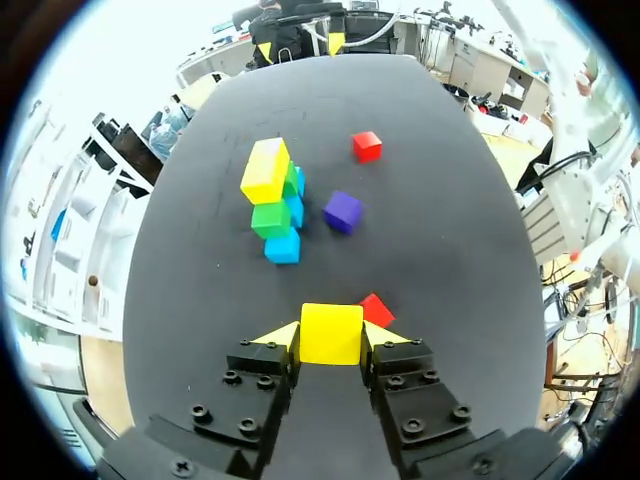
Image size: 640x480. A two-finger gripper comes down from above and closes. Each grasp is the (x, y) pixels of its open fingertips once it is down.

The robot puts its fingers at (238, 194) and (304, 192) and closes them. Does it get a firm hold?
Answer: Yes

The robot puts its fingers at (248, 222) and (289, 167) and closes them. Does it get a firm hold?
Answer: No

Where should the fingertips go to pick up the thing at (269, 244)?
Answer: [[235, 210], [310, 177]]

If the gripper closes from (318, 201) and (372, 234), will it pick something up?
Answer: No

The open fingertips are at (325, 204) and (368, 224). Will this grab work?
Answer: Yes

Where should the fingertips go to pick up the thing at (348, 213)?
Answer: [[329, 245], [356, 192]]

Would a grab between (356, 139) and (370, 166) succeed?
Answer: Yes

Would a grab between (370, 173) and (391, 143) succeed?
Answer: No

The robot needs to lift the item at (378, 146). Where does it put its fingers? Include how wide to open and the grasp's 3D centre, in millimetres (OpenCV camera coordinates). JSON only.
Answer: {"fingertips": [[349, 156], [382, 146]], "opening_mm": 53, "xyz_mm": [53, -133, 277]}

